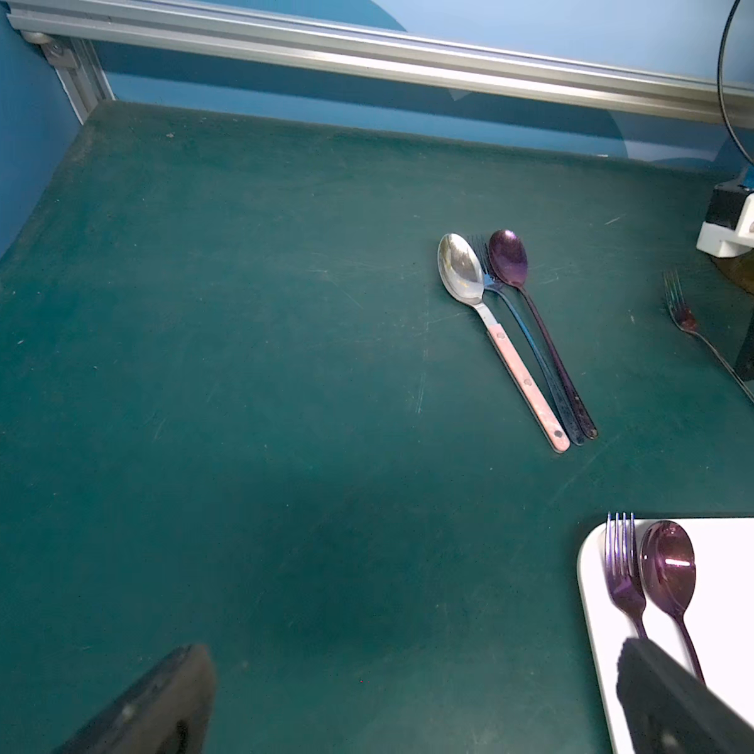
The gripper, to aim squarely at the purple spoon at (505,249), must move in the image up.
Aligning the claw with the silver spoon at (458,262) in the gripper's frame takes 0.037 meters to the right and 0.023 meters up.
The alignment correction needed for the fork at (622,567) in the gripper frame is 0.132 meters to the right and 0.122 meters down.
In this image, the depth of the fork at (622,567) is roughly 0.270 meters.
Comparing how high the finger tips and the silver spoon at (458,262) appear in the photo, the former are lower.
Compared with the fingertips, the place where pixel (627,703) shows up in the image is lower.
